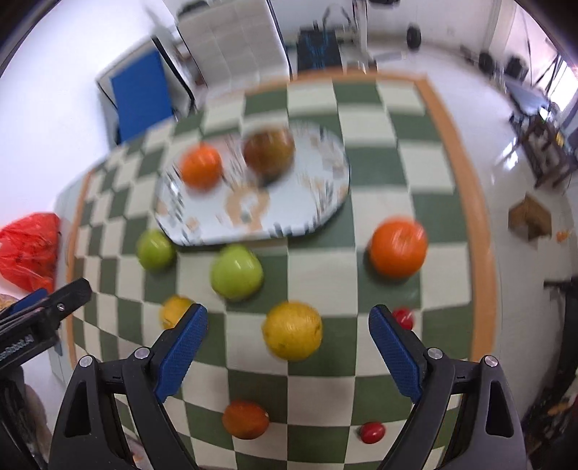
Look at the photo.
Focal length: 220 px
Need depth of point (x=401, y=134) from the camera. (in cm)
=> 26.6 centimetres
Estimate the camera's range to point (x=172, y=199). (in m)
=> 0.301 metres
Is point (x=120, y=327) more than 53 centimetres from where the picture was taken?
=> no
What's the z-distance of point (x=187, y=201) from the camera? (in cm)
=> 30.3 centimetres
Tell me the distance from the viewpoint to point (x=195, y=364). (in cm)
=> 25.5 centimetres
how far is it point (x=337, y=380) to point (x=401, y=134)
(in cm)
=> 34.0 centimetres
